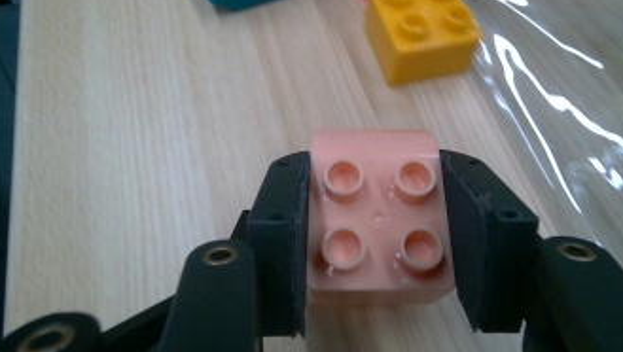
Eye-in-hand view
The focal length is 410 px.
(1) What's the distance from my viewpoint to point (76, 264)?
Solution: It's roughly 12.2 cm from the lens.
(2) Between point (580, 262) and point (605, 42), what's the distance?
Solution: 13.9 cm
(3) Going by depth from the camera, is point (330, 226) the nearer one relative to point (35, 193)? (yes/no)
Solution: yes
(4) I'm trying to figure out how much farther back point (167, 25) is than point (31, 171). Any idea?
Solution: That's about 2.6 cm.
(5) i need the depth for point (580, 262)
Solution: The camera is 6.0 cm from point (580, 262).
(6) How far is point (605, 42) from me, looking through this camera?
Solution: Close to 15.4 cm.
(7) how far is it point (35, 193) to point (330, 226)
Solution: The distance is about 9.8 cm.
(8) Distance between point (31, 171) and point (76, 264) please
Solution: Around 3.6 cm, point to point.
